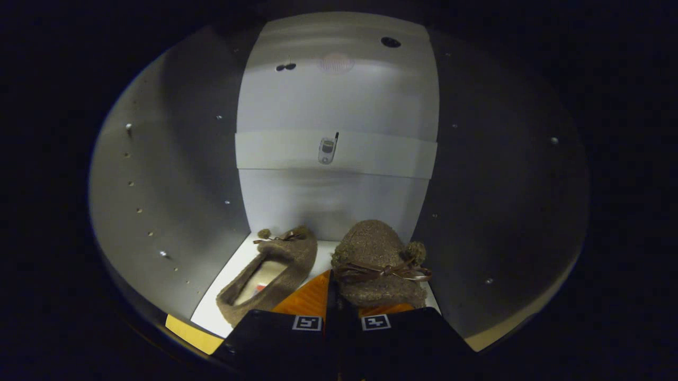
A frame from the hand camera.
* **closest between the spot at column 221, row 269 and the spot at column 196, row 224:** the spot at column 196, row 224
* **spatial distance the spot at column 252, row 232 to the cabinet floor at column 225, row 280:** 15.9 cm
* **3D distance between the spot at column 264, row 225 and the spot at column 445, row 103:** 43.2 cm
* **the spot at column 264, row 225 distance to camera:** 33.3 cm
* **range to the cabinet floor at column 225, row 280:** 19.7 cm
* **dist the spot at column 337, row 215 to the spot at column 269, row 166:** 15.9 cm
* **the spot at column 269, row 166 range from camera:** 27.6 cm
